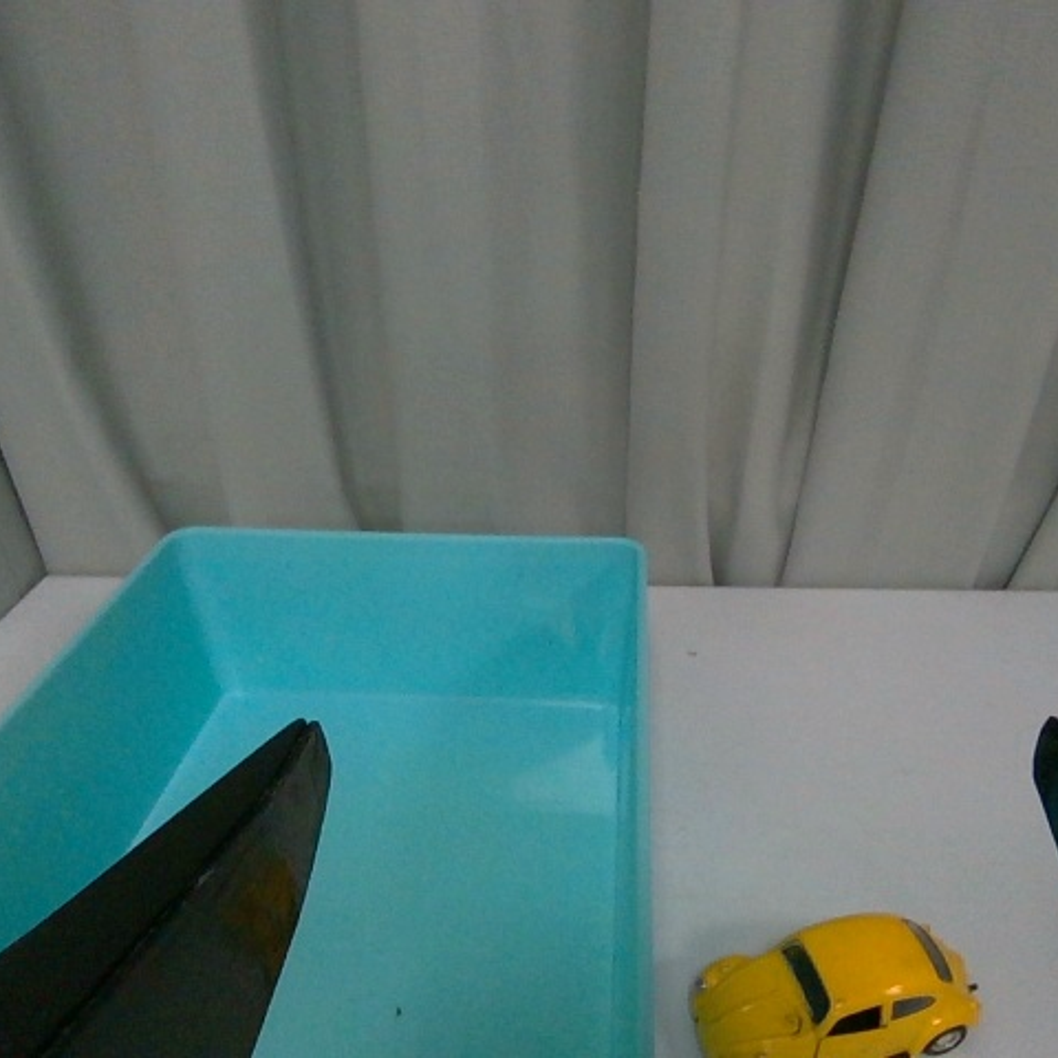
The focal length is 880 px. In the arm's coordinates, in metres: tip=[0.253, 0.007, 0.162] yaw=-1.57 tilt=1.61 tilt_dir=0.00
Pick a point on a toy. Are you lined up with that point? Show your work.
Toy: pixel (862, 986)
Where the gripper would land if lowered straight down: below the picture
Gap right in the picture ≈ 0.089 m
Gap up in the picture ≈ 0.113 m
Picture right, in the arm's axes = (cos(yaw), sin(yaw)) = (cos(-1.57), sin(-1.57)) = (0.001, -1.000)
Picture up, in the arm's axes = (-sin(yaw), cos(yaw)) = (1.000, 0.001)
Move = gap right · picture right + gap up · picture up = 0.089 · (0.001, -1.000) + 0.113 · (1.000, 0.001) = (0.113, -0.089) m
New position = tip + move = (0.253, 0.007) + (0.113, -0.089) = (0.366, -0.082) m
Length of the move = √(0.113² + (-0.089)²) = 0.144 m
Lined up (within 0.02 m)? 0.144 ≥ 0.02, so no
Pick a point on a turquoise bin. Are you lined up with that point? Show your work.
Turquoise bin: pixel (466, 898)
Where the gripper would land if lowered straight down: below the picture
Gap right in the picture ≈ -0.055 m
Gap up in the picture ≈ 0.183 m
Picture right, in the arm's axes = (cos(yaw), sin(yaw)) = (cos(-1.57), sin(-1.57)) = (0.001, -1.000)
Picture up, in the arm's axes = (-sin(yaw), cos(yaw)) = (1.000, 0.001)
Move = gap right · picture right + gap up · picture up = -0.055 · (0.001, -1.000) + 0.183 · (1.000, 0.001) = (0.183, 0.055) m
New position = tip + move = (0.253, 0.007) + (0.183, 0.055) = (0.436, 0.062) m
Length of the move = √(0.183² + 0.055²) = 0.191 m
Lined up (within 0.02 m)? 0.191 ≥ 0.02, so no
